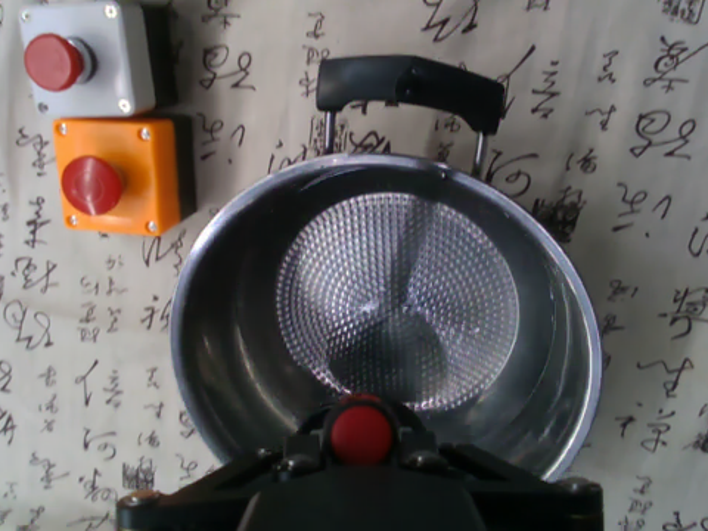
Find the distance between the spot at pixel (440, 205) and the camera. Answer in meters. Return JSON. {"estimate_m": 0.480}
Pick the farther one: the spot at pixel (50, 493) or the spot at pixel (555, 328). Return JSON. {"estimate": "spot at pixel (50, 493)"}
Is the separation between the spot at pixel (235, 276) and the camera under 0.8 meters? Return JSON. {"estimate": true}
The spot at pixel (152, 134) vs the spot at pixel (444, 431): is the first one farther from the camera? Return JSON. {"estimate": false}
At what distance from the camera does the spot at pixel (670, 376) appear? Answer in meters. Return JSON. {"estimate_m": 0.499}
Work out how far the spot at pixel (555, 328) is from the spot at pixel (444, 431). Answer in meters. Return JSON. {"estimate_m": 0.131}
